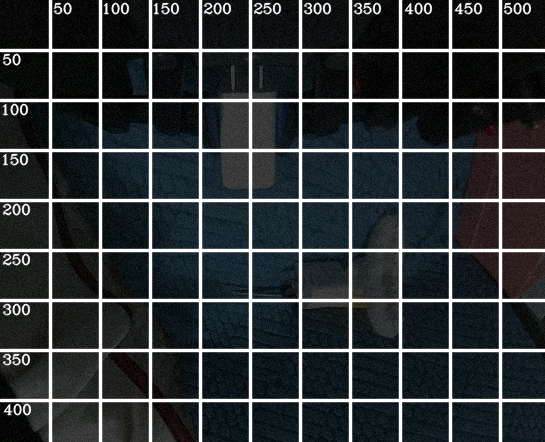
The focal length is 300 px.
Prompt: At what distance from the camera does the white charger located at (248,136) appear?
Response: approx. 12 cm

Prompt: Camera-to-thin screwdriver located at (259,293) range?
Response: approx. 30 cm

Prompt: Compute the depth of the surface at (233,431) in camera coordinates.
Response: approx. 21 cm

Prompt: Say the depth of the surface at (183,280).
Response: approx. 27 cm

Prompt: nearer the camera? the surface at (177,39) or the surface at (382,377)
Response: the surface at (177,39)

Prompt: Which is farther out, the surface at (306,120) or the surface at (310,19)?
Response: the surface at (306,120)

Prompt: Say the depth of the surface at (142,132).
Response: approx. 19 cm

